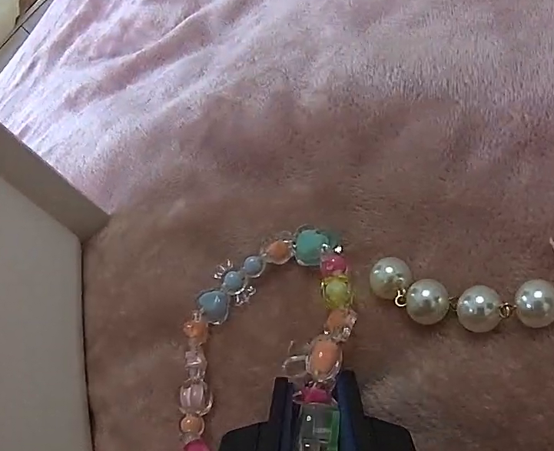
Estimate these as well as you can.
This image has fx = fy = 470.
Operator: Quick one: depth of pixel (57,435)?
A: 0.036 m B: 0.019 m C: 0.133 m D: 0.069 m
Robot: C: 0.133 m
Operator: Say how far pixel (135,387) is from pixel (141,393).
Robot: 0.005 m
Operator: the depth at pixel (141,393)?
A: 0.146 m B: 0.593 m C: 0.294 m
Robot: A: 0.146 m
